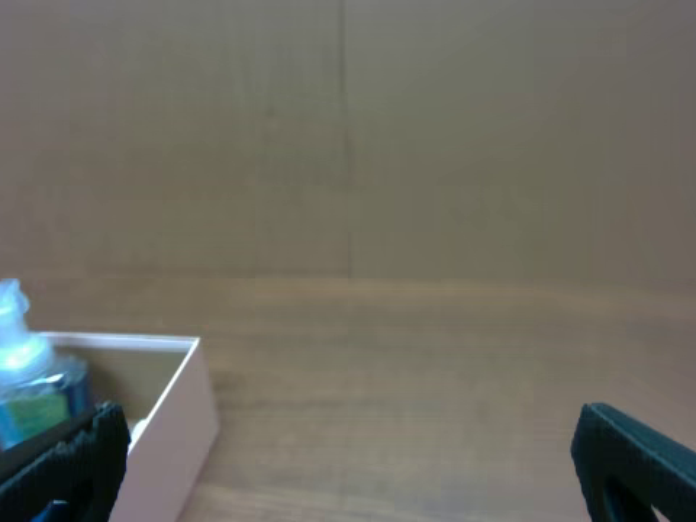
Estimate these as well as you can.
<question>what depth is the surface at <661, 103> at
(Unit: cm)</question>
<answer>54.6 cm.</answer>
<question>From the camera's point of view, is the surface at <13, 370> or the surface at <676, 180> farther away?</question>
<answer>The surface at <676, 180>.</answer>
<question>For this image, is the camera closer to the surface at <693, 458> or not, when compared with the surface at <257, 164>? Yes or no?</question>
<answer>Yes.</answer>
<question>Could you estimate how far the surface at <119, 247> is from the camera? (Unit: cm)</question>
<answer>74.8 cm.</answer>
